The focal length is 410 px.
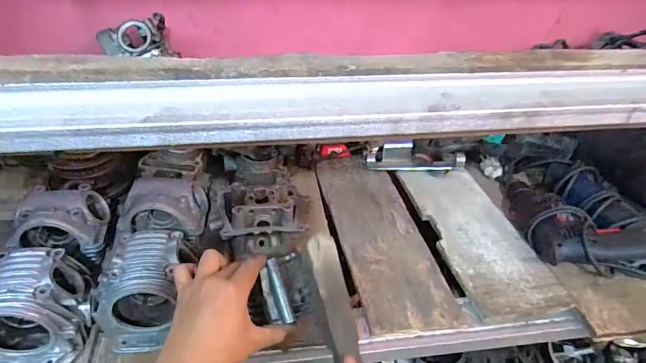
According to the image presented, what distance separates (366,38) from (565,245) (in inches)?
23.28

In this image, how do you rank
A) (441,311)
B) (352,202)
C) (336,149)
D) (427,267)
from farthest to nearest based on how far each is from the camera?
(336,149) → (352,202) → (427,267) → (441,311)

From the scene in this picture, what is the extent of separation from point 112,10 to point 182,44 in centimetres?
13.7

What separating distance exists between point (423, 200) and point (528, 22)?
51.0 centimetres

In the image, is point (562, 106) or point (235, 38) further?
point (235, 38)

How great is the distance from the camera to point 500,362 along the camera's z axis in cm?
102.2

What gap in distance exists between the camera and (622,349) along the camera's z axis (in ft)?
3.396

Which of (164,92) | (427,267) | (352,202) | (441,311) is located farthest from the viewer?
(352,202)

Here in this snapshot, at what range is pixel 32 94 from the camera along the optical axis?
248 millimetres

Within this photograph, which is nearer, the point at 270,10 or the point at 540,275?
the point at 540,275

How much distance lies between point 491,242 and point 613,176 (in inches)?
11.31

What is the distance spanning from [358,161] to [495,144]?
0.298 m

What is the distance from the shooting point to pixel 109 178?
70.2cm

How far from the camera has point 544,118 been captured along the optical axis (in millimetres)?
318

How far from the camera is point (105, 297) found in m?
0.471

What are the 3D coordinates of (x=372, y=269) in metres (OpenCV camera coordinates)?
(0.078, 0.144, 0.657)

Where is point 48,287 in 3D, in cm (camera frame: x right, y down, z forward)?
(-32.7, 12.6, 45.8)

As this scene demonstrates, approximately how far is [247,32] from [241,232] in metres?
0.456

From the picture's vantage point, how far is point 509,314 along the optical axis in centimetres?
60.7

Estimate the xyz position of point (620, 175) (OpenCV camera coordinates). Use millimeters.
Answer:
(540, -8, 783)

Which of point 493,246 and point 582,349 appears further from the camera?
point 582,349

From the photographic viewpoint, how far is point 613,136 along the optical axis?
0.827m

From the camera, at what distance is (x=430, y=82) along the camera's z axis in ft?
1.012
